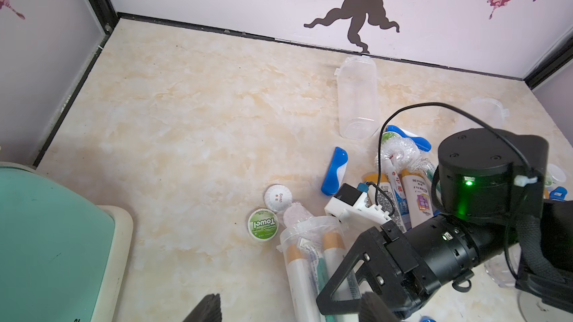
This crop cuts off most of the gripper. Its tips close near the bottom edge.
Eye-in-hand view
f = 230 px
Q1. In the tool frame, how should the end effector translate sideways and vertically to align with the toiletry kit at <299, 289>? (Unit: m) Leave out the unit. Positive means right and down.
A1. (+0.012, +0.112)

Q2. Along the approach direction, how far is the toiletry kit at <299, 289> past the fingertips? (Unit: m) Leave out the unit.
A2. 0.097

